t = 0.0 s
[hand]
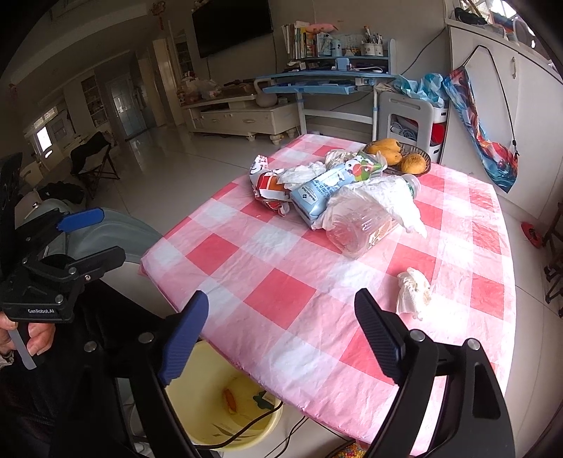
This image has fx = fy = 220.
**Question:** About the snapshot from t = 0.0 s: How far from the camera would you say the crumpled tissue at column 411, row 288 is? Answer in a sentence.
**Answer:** Measured from the camera, the crumpled tissue at column 411, row 288 is 17.6 centimetres away.

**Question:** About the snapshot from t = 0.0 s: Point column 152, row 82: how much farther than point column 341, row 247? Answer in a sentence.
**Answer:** Along the optical axis, point column 152, row 82 is offset behind point column 341, row 247 by 259.4 centimetres.

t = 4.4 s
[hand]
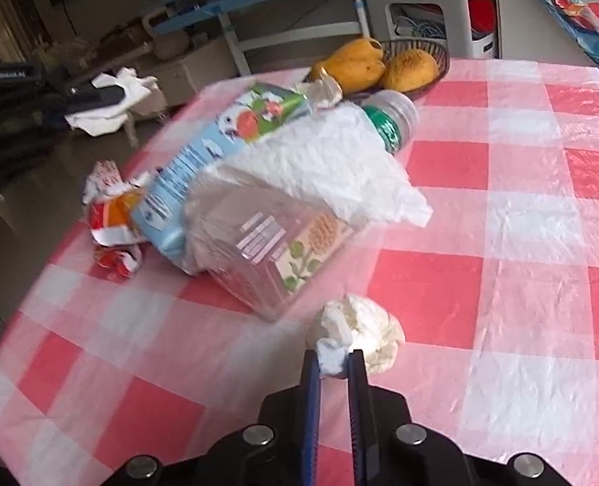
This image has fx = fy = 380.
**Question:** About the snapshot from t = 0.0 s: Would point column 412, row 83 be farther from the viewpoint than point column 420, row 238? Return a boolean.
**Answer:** True

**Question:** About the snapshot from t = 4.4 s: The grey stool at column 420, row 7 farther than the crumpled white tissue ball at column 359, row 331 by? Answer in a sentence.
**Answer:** The depth of the grey stool at column 420, row 7 minus the depth of the crumpled white tissue ball at column 359, row 331 comes out to 82.3 centimetres.

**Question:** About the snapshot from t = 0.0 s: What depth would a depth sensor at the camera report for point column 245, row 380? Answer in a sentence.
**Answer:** The camera's distance to point column 245, row 380 comes out to 48.1 centimetres.

